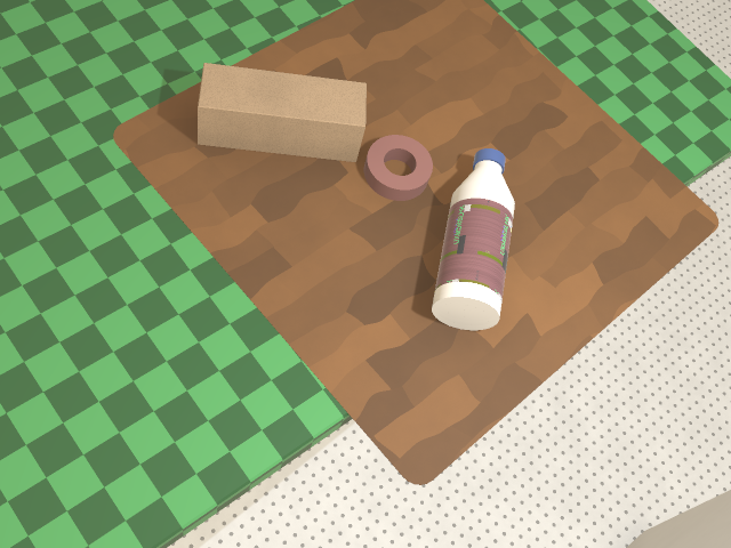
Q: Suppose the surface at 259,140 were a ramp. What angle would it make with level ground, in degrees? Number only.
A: 90
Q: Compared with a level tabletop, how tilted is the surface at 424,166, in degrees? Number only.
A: 0
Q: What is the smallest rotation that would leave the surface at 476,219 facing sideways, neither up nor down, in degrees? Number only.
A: 73
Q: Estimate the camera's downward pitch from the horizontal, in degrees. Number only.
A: 60
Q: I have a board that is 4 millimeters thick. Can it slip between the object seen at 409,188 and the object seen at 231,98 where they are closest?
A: yes
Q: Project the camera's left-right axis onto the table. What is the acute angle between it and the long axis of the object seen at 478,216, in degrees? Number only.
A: 79
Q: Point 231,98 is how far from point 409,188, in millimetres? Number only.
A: 185
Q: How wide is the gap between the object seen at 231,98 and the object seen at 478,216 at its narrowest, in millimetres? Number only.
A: 99
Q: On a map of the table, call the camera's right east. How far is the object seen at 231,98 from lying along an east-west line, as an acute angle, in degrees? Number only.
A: 1
